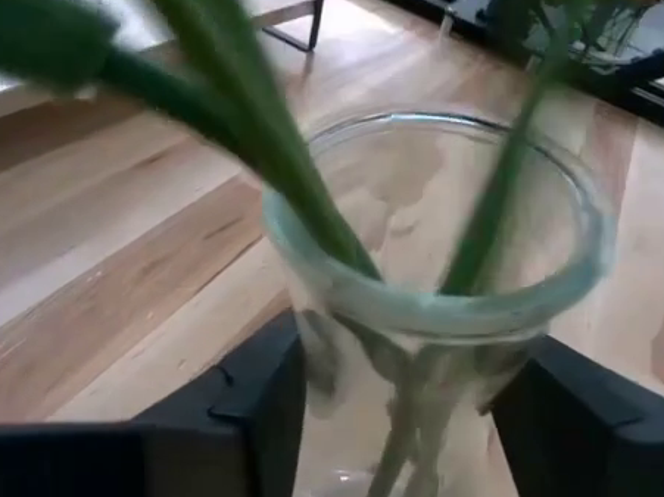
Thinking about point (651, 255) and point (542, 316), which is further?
point (651, 255)

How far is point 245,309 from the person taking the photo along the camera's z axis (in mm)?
219

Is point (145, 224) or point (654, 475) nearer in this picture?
point (654, 475)

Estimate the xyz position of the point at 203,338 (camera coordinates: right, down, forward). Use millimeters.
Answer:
(-54, 38, 204)

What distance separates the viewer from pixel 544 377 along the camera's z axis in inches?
2.96

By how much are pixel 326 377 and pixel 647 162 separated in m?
0.456

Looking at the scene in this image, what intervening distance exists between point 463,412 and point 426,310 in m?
0.031

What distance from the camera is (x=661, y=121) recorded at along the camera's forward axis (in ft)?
1.598

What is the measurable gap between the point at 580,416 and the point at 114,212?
234 mm

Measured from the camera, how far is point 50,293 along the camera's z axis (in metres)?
0.206

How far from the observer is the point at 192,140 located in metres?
0.301

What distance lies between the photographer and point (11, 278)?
0.207 metres

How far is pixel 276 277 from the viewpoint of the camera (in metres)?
0.236

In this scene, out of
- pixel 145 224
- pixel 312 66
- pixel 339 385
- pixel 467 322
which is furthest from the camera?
pixel 312 66

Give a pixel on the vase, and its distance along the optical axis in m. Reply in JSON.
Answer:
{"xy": [423, 319], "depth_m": 0.062}

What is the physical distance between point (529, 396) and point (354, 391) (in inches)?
1.19

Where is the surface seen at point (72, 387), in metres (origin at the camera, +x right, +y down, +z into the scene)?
(-0.095, 0.051, 0.180)

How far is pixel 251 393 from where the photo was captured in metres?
0.066
